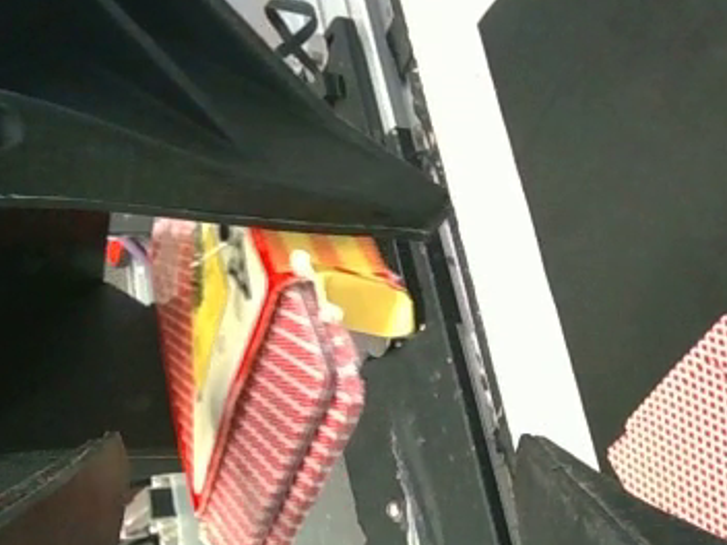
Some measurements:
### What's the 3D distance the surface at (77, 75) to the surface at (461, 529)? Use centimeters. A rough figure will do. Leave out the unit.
31

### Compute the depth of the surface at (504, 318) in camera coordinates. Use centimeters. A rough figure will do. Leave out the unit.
37

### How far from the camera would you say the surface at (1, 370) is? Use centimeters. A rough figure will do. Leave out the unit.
18

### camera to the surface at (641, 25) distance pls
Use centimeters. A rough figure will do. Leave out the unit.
30

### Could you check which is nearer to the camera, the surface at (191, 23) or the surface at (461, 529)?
surface at (191, 23)

